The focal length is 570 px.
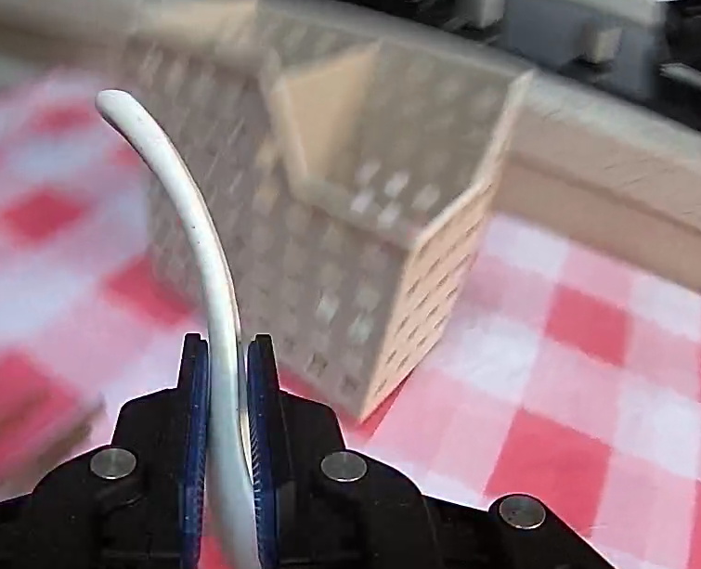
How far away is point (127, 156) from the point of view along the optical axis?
0.411 metres

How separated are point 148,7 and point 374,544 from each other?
489mm

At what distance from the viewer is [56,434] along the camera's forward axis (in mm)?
219

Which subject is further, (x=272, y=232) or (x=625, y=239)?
(x=625, y=239)

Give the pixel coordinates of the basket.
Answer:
(369,196)

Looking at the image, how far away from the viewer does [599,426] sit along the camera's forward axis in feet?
0.894

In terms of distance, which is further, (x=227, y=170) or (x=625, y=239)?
(x=625, y=239)

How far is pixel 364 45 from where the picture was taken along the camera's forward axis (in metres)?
0.244

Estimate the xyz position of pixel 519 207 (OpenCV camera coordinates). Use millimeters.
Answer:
(124, -52, 403)

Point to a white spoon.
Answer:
(183, 196)

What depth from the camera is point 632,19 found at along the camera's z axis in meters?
0.706

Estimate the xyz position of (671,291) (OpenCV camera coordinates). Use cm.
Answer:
(23.5, 1.2, 37.0)

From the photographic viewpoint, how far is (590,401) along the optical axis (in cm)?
28.6

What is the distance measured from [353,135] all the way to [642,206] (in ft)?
0.732

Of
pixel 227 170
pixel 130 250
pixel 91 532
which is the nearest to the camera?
pixel 91 532

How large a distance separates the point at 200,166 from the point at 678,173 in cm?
29.2

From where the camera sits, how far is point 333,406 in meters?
0.256

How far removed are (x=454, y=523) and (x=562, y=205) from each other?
13.53 inches

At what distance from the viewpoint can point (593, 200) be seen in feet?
1.215
